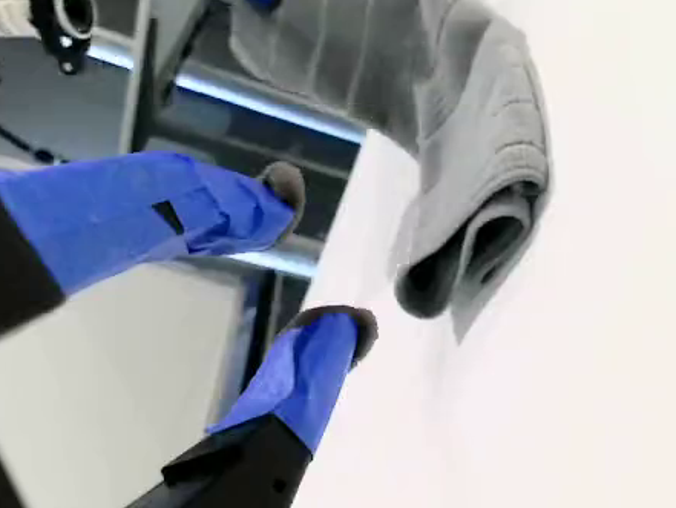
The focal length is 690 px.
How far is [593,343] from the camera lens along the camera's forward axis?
19.4 cm

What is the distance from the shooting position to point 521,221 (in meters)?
0.258

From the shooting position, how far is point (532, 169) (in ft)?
0.837

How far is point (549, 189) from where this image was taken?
255 mm

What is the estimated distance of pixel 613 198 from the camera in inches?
8.13

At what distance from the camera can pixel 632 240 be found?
19.1 cm

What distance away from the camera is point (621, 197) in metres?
0.203
